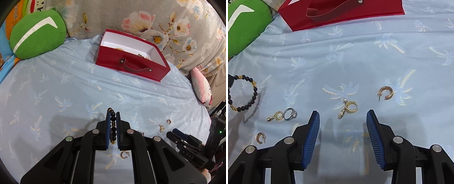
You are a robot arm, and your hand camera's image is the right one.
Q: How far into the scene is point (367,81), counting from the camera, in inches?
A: 7.0 in.
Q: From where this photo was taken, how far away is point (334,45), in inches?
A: 9.6 in.
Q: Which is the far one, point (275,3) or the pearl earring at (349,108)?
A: Point (275,3).
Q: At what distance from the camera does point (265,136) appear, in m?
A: 0.173 m.
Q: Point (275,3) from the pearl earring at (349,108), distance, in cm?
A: 65.3 cm.
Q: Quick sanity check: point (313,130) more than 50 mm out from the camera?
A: Yes.
